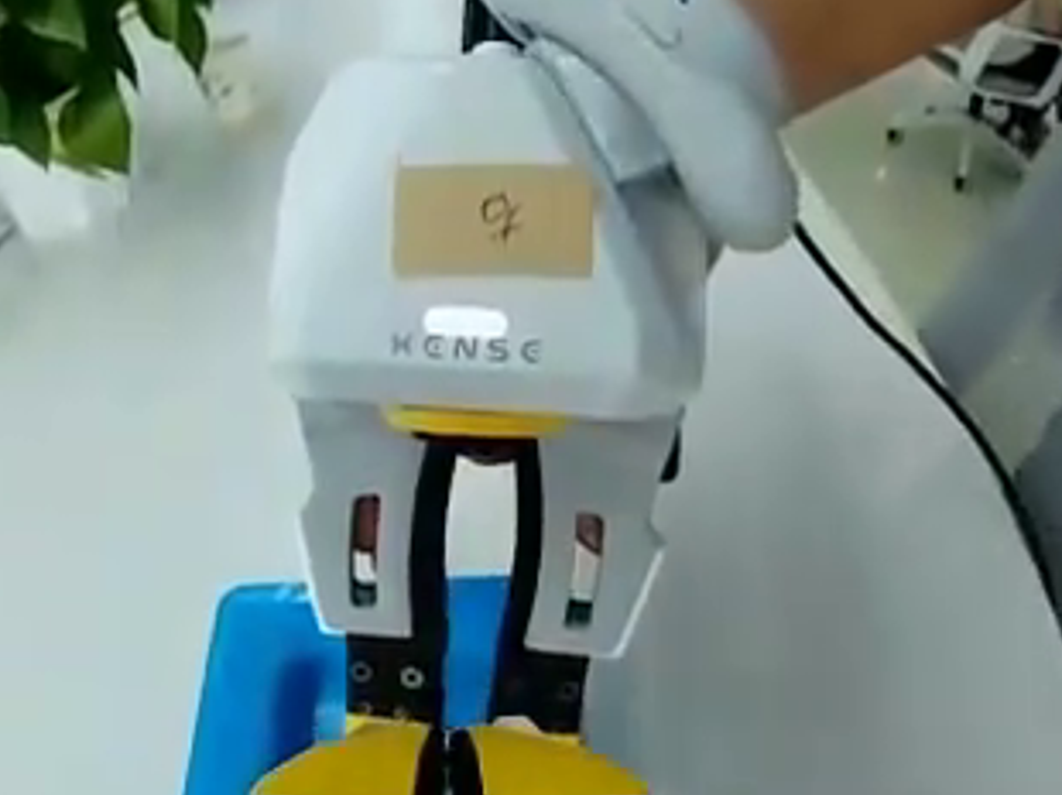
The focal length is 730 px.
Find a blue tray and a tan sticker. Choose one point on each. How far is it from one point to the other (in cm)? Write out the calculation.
Blue tray: pixel (272, 697), depth ~ 25.2 cm
Tan sticker: pixel (471, 217), depth ~ 9.0 cm
Offset in the image plane ~ 15.2 cm
Depth offset = 25.2 - 9.0 = 16.2 cm
Distance = sqrt(offset in the image plane**2 + depth offset**2) = sqrt(15.2**2 + 16.2**2) = 22.2 cm
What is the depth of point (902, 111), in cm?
211.6
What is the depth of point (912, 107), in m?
2.136
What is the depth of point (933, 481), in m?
0.288
